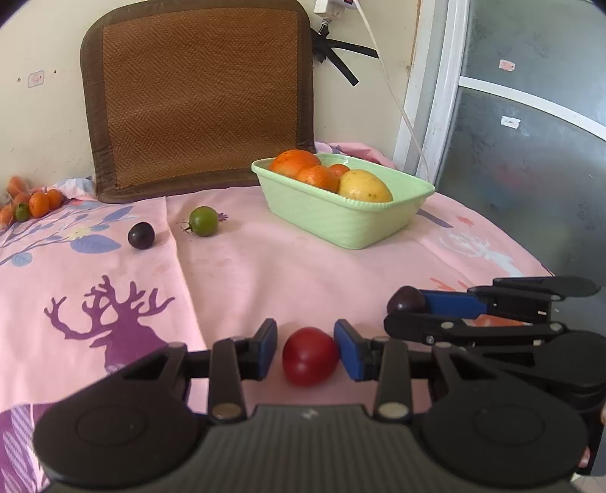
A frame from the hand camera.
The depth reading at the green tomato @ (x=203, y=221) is 9.7 inches.
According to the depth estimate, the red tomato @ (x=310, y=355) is 5.2 inches from the camera.
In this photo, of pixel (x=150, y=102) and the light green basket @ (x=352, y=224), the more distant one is pixel (x=150, y=102).
